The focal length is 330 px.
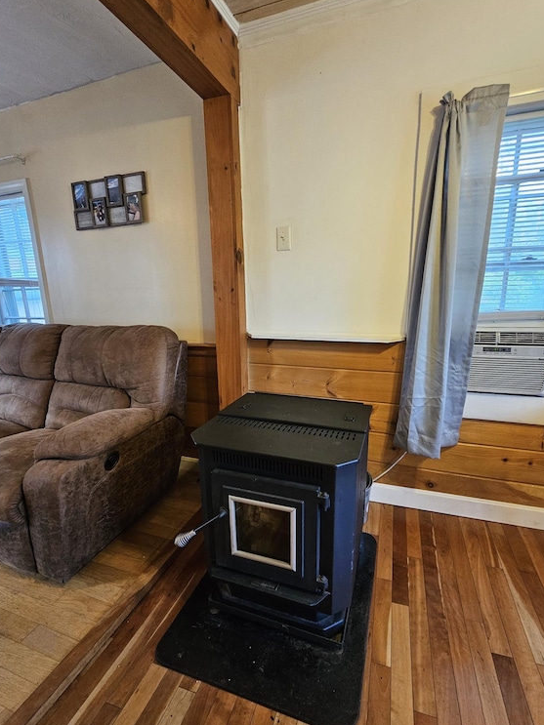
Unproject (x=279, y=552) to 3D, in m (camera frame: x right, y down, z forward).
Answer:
(0.03, 0.62, 1.09)

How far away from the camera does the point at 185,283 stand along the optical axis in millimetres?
2099

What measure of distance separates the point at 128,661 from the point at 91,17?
104 inches

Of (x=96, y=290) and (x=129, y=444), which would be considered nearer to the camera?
(x=129, y=444)

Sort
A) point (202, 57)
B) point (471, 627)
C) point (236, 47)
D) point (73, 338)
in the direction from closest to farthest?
point (471, 627), point (202, 57), point (236, 47), point (73, 338)

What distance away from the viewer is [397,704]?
96cm

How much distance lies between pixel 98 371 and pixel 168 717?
1493 millimetres

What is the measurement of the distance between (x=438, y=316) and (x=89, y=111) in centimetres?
244

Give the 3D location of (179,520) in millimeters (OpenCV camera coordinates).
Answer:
(-472, 811, 1734)

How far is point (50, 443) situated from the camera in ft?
4.31

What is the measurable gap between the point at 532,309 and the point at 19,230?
11.1ft

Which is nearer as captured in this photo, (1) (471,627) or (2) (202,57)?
(1) (471,627)

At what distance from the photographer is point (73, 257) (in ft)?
7.73

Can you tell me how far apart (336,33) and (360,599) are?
7.99ft

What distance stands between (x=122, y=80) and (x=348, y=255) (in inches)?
68.6

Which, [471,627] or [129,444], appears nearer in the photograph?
[471,627]

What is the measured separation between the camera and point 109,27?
1.63 metres

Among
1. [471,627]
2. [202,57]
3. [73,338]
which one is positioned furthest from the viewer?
[73,338]

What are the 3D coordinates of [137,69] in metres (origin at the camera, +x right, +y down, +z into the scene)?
(-0.78, -1.71, 1.94)

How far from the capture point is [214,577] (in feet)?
3.83

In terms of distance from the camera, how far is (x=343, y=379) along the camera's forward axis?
1776 mm

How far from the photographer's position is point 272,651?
3.65ft

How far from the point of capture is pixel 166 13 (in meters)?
1.18
